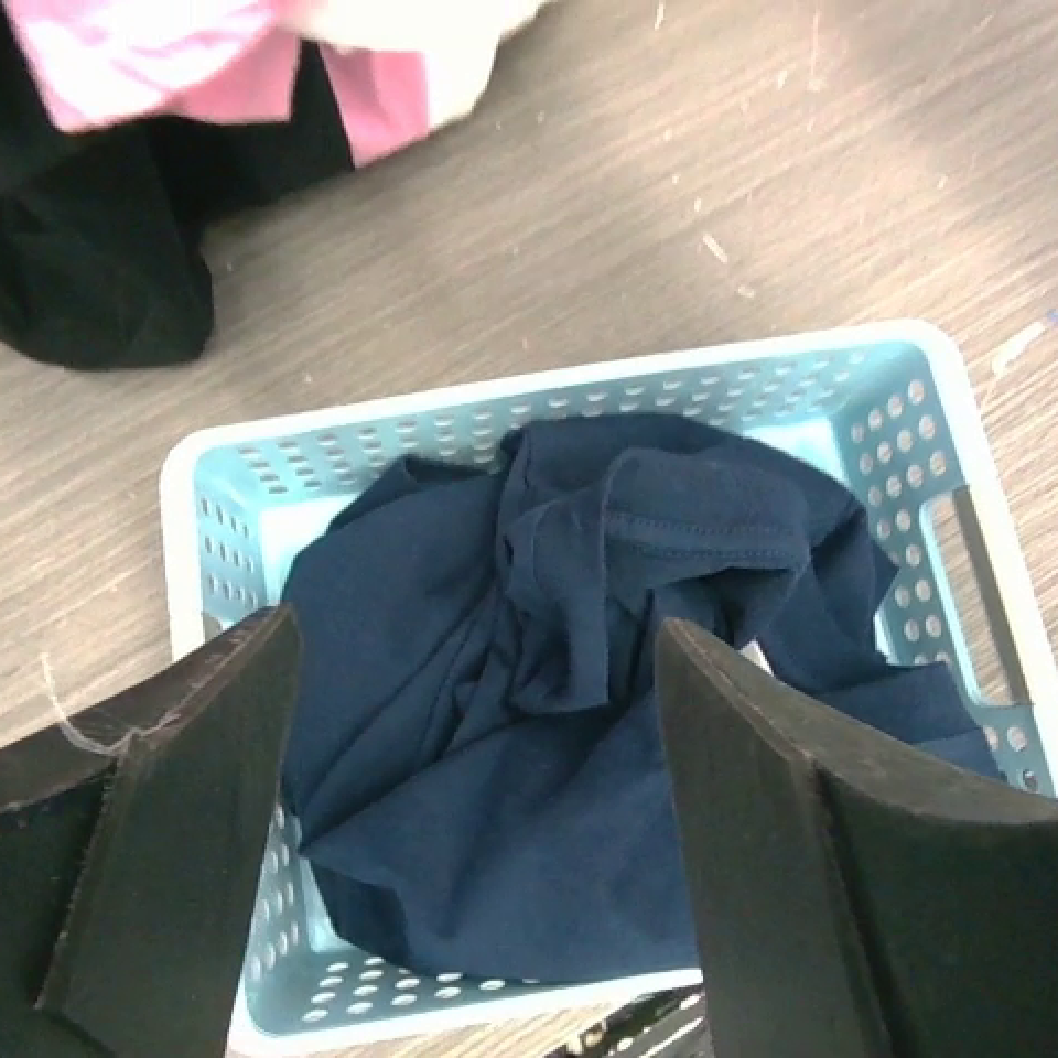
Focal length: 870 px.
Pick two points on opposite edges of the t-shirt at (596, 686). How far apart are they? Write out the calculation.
Actual size ≈ 22.9 cm
Endpoints: (299, 841), (876, 541)
Size in the image = sqrt((876 - 299)^2 + (841 - 541)^2) = 650 px
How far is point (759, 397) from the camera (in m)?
0.355
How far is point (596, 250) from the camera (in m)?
0.418
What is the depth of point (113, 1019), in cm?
7.9
